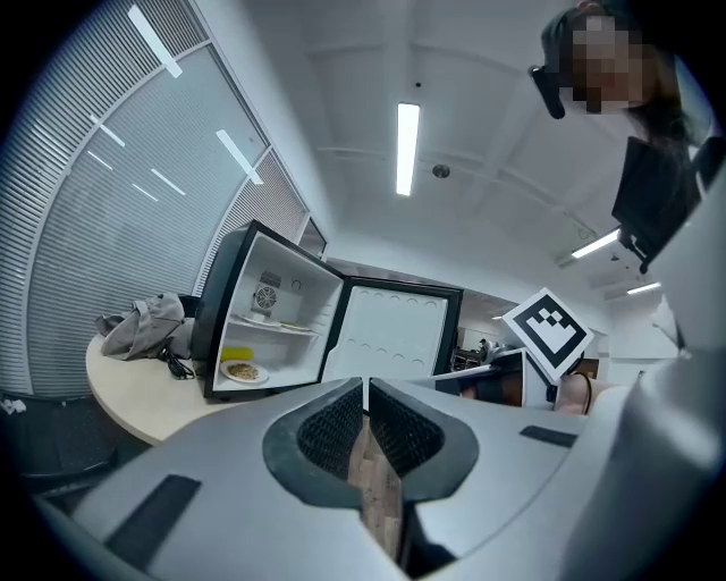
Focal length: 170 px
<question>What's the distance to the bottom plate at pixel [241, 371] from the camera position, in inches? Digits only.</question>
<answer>16.3</answer>
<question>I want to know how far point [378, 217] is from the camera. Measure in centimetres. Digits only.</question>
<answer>326.2</answer>
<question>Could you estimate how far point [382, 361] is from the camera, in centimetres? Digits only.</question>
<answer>51.5</answer>
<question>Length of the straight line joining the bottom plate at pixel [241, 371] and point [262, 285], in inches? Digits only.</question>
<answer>12.5</answer>
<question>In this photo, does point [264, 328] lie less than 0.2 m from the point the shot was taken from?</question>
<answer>No</answer>
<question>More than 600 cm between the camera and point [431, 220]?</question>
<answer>No</answer>
